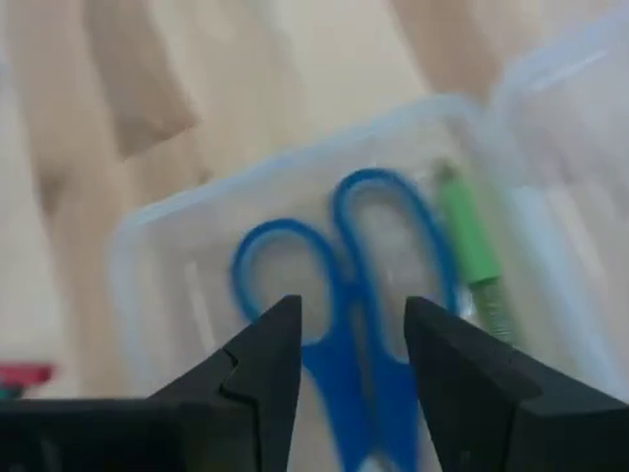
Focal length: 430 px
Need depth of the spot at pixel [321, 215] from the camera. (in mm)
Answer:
163 mm
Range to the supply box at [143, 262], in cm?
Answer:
17.6 cm
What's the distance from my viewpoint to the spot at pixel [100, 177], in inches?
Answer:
7.4 in
